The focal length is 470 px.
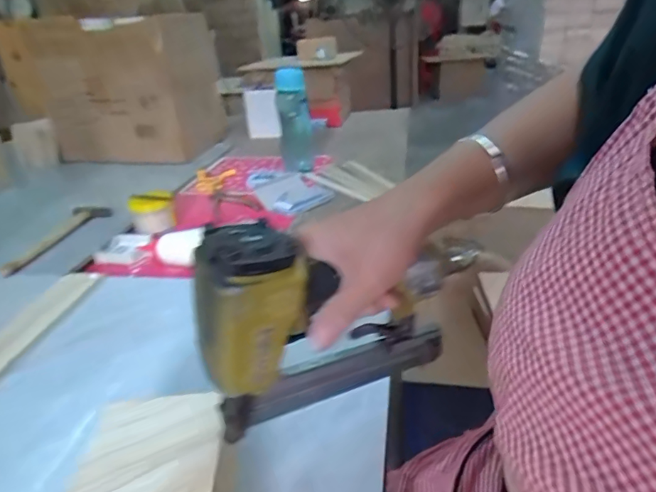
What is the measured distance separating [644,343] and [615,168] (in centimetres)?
7.9

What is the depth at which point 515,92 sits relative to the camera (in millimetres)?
2531

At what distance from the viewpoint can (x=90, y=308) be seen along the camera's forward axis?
62.7 cm

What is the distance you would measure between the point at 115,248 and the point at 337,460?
59.8 cm

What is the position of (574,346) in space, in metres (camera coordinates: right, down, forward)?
(0.093, 0.038, 0.175)

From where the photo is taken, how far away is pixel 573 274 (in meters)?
0.183

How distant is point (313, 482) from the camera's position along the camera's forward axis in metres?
0.379

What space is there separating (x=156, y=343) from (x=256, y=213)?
0.410 meters

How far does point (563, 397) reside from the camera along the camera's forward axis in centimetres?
17.1

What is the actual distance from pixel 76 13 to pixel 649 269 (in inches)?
70.83

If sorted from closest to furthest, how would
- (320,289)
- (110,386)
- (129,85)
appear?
(320,289) → (110,386) → (129,85)

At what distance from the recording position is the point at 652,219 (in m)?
0.153

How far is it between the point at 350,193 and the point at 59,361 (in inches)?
24.07

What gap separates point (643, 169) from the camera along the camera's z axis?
164mm

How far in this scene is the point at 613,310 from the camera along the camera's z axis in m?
0.165

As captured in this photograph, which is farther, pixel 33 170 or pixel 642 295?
pixel 33 170

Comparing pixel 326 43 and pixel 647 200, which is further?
pixel 326 43

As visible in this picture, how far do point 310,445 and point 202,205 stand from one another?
72.1 centimetres

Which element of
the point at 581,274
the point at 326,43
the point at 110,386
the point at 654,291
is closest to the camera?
the point at 654,291

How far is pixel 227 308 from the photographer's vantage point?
264mm

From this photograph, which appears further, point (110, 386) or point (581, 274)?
point (110, 386)

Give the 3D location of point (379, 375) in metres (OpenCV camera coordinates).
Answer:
(0.045, 0.114, 0.410)

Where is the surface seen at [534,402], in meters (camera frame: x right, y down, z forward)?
(0.084, 0.064, 0.188)
